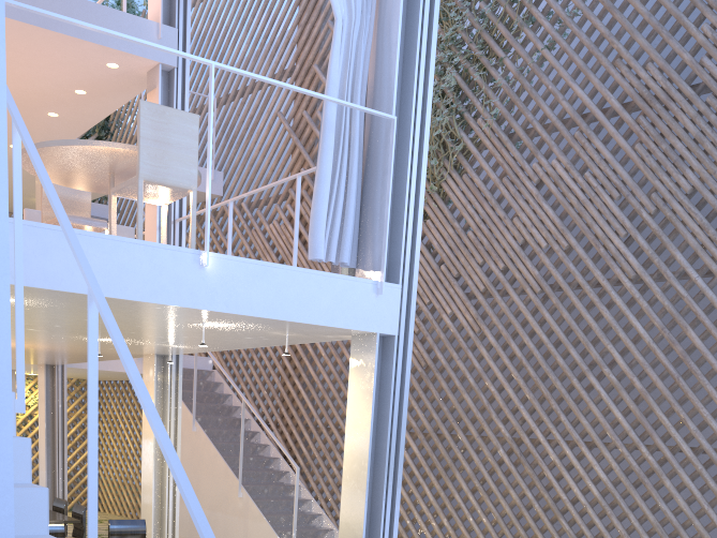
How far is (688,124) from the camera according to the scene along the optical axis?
453 cm

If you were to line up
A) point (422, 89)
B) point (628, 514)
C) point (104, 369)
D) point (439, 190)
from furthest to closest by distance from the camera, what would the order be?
point (104, 369), point (439, 190), point (628, 514), point (422, 89)

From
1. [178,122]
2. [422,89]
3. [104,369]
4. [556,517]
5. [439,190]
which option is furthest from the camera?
[104,369]

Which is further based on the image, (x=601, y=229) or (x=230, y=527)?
(x=230, y=527)

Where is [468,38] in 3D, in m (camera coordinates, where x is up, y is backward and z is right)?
(1.13, -5.62, 0.57)

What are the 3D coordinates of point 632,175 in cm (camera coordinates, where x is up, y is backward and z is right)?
(38, -476, 129)

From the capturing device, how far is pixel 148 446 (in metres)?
4.63

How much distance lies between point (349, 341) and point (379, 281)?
278 centimetres

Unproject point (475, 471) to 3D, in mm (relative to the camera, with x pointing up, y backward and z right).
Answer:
(-1089, -5074, 682)

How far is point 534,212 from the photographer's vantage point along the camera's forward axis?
5.08 metres

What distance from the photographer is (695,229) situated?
4.38 metres

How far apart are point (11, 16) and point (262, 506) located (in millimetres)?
2886

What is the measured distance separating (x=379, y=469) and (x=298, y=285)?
700 mm

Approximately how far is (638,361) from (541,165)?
1230 millimetres

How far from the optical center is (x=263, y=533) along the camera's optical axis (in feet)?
17.9

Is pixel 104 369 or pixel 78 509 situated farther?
pixel 104 369

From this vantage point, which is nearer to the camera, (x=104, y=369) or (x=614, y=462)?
(x=614, y=462)

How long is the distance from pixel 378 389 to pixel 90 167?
1.22 m

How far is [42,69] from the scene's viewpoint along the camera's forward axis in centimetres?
501

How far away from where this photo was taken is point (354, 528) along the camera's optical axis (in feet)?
10.2

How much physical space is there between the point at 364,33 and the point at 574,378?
207 cm

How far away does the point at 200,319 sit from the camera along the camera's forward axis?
10.0ft

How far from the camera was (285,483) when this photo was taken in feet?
20.0
